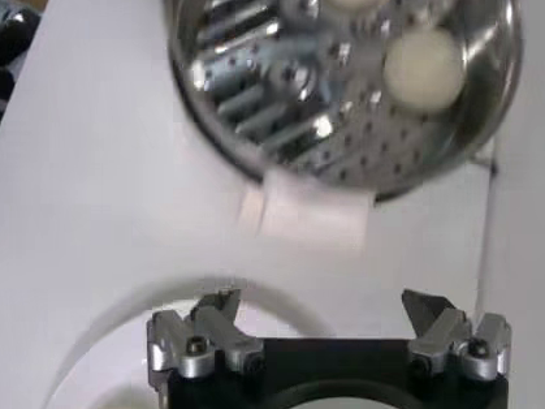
The spot at x=86, y=87 is how far from the camera?

around 50.9 centimetres

Identify the one closer to the camera: the spot at x=228, y=57 or the spot at x=21, y=237.

the spot at x=228, y=57

Compared with the spot at x=210, y=50, is the spot at x=347, y=207 closer to the camera? Reply YES or NO.

YES

quick q: the spot at x=466, y=229 under 20 centimetres from the cam? Reply YES or NO.

NO

What depth would a depth sensor at the camera report for the spot at x=100, y=155?

around 49.6 centimetres

Measure the straight-line distance from the spot at x=466, y=229 to the spot at x=210, y=50.

around 38.2 centimetres

Next, the distance between the spot at x=100, y=155 and the spot at x=21, y=237.

around 11.7 centimetres

